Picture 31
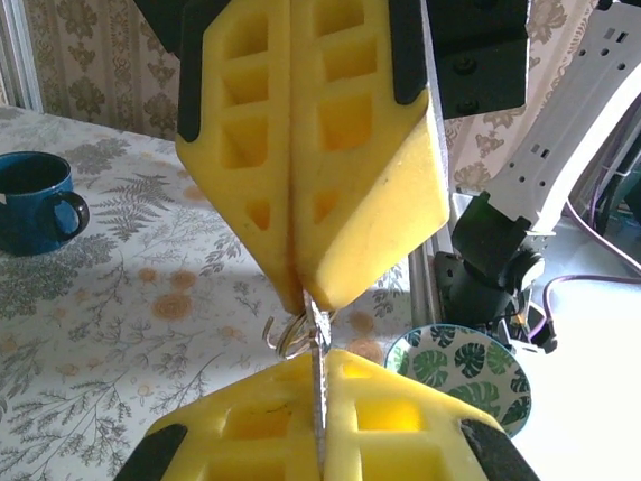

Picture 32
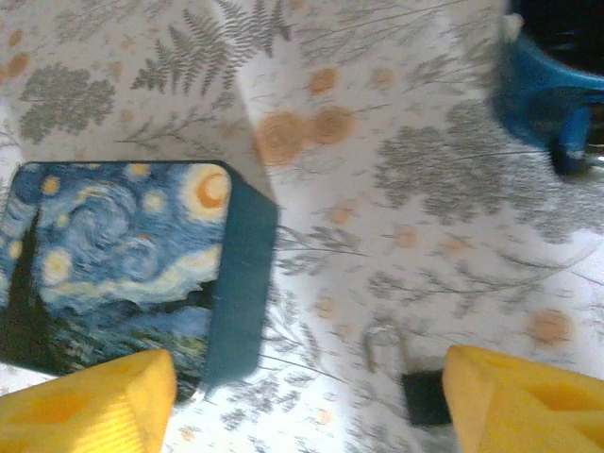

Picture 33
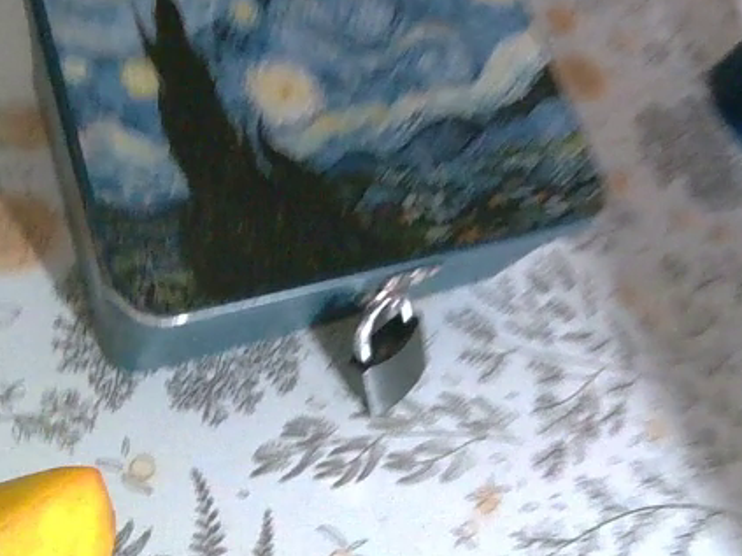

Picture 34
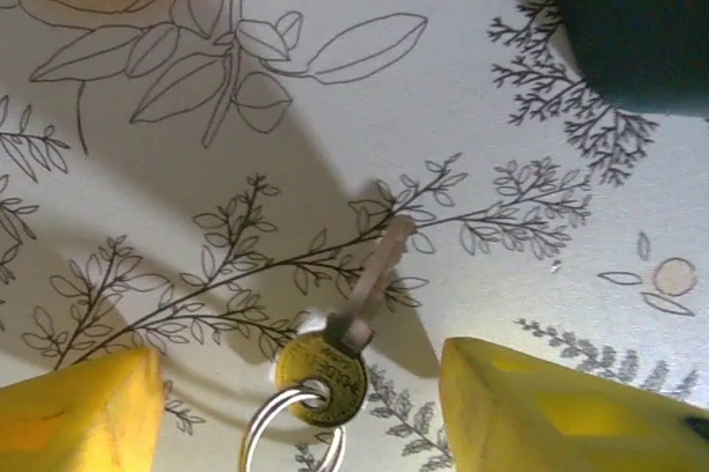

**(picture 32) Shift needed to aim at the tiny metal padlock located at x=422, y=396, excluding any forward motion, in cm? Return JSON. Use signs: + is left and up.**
{"left_cm": -6.6, "up_cm": -10.3}

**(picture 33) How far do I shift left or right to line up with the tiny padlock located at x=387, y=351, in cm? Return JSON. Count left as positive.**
{"left_cm": 2.0}

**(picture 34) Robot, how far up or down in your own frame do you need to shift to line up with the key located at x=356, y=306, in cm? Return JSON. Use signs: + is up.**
{"up_cm": 1.1}

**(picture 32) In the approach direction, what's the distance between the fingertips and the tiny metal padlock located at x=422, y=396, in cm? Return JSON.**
{"estimate_cm": 7.6}

